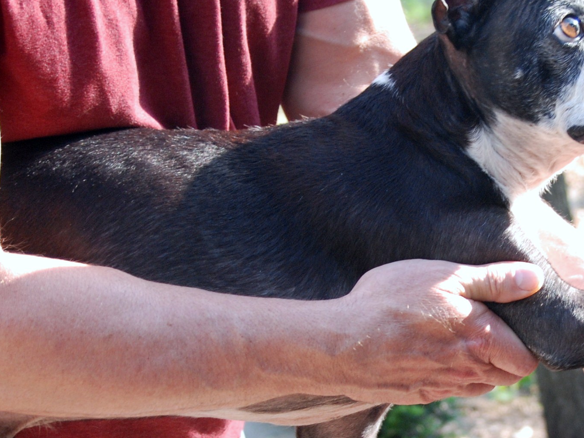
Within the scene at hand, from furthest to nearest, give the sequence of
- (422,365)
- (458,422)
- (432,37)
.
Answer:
(458,422) → (432,37) → (422,365)

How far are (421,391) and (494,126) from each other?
647 millimetres

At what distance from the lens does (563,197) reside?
17.2 ft

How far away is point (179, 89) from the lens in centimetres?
239

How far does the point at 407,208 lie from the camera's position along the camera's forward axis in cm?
233

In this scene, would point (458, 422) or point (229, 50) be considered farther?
point (458, 422)

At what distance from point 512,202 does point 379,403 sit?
56 centimetres

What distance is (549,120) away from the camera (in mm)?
2428

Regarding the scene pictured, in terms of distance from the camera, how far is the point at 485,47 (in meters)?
2.47

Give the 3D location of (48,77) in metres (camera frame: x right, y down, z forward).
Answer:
(-0.45, -0.26, 2.08)

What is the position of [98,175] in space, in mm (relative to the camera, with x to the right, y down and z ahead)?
(-392, -87, 2279)

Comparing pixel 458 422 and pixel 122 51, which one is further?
pixel 458 422

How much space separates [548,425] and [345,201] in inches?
148

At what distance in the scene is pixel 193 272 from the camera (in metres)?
2.32

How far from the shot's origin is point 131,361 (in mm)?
1966

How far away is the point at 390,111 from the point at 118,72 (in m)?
0.62

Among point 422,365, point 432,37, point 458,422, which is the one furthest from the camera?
point 458,422

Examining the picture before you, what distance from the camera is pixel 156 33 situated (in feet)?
7.47

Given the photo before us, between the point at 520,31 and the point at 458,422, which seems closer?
the point at 520,31

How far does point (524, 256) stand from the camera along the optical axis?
2309 millimetres

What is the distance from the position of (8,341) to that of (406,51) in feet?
4.21

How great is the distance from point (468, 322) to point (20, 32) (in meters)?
0.99

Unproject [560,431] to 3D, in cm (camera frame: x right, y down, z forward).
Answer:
(142, 113, 565)
